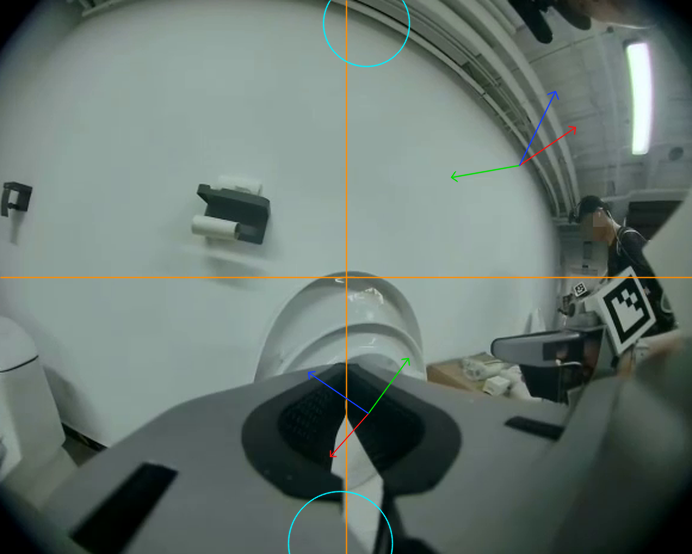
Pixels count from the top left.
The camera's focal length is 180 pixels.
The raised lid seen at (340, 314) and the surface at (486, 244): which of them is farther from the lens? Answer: I think the surface at (486, 244).
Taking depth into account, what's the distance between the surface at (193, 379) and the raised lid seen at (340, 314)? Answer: I get 490 mm.
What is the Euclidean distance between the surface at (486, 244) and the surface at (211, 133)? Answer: roughly 1271 mm
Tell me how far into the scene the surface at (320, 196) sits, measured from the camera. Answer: It's 499 mm away.
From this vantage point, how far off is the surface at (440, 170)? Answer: Maybe 683 mm.
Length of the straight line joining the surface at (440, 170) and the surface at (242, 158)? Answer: 772 mm or so.
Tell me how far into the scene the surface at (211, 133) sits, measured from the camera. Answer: Around 359 mm.
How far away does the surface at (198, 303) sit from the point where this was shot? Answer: 394 mm.
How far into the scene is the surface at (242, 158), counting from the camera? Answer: Depth: 406 mm.
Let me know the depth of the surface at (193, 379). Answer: About 386 mm from the camera.
